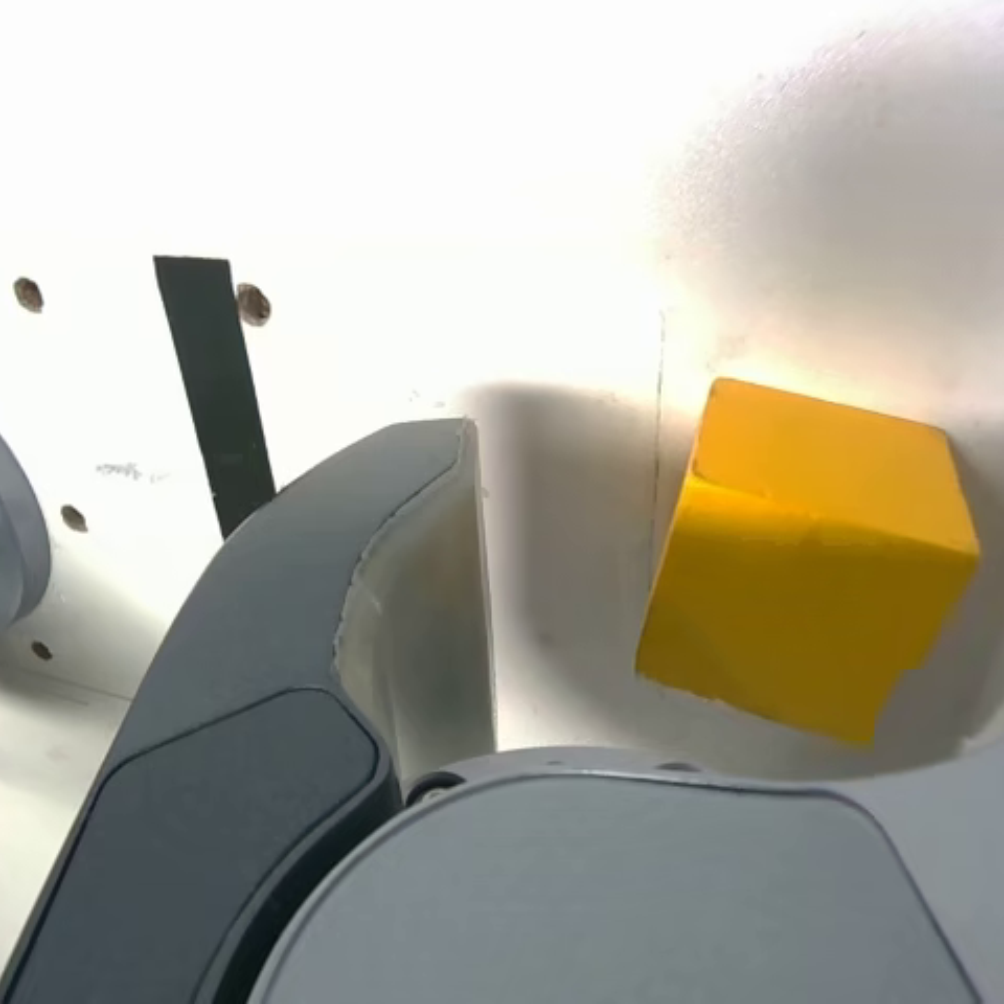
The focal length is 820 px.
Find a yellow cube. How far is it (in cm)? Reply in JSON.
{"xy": [823, 549], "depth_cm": 11.5}
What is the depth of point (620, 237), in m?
0.143
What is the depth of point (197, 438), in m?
0.202
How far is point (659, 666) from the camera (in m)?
0.136
